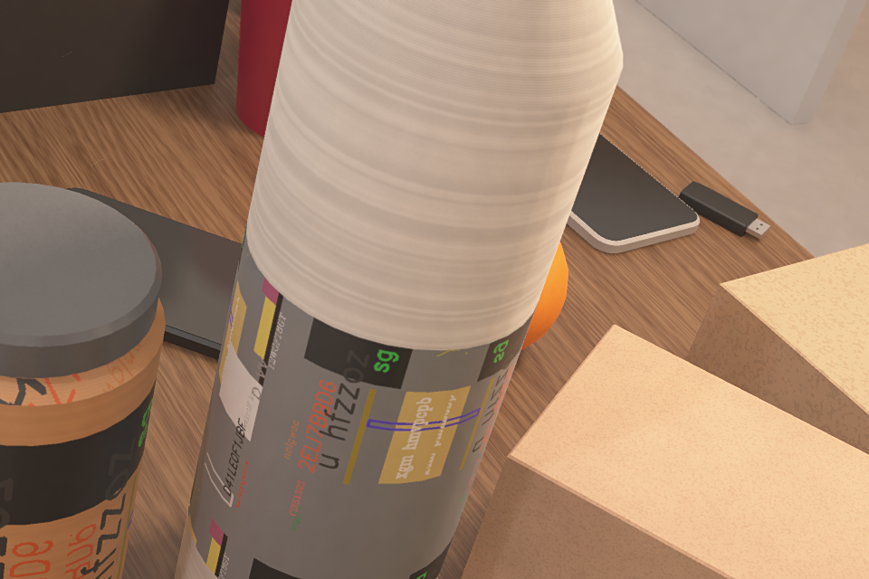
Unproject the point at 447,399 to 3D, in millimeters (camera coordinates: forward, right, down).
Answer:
(406, 4, 31)

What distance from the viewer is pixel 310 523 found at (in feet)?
1.407

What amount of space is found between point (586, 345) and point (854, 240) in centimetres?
199.8

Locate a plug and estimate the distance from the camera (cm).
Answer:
(723, 211), 79.4 cm

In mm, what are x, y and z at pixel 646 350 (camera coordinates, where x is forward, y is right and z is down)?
(529, 77, 22)

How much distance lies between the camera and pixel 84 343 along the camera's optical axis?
385 mm

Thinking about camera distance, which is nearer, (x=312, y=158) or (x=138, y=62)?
(x=312, y=158)

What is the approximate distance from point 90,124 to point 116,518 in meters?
0.330

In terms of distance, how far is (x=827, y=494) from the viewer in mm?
488

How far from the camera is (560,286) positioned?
626 mm

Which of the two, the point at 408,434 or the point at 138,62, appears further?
the point at 138,62

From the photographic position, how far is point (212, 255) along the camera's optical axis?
64.8cm

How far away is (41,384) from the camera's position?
0.388 m

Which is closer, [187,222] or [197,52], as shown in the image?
[187,222]

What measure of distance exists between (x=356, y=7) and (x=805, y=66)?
2.595m

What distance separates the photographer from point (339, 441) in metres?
0.409

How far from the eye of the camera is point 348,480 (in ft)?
1.370

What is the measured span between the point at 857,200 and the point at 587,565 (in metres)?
2.344
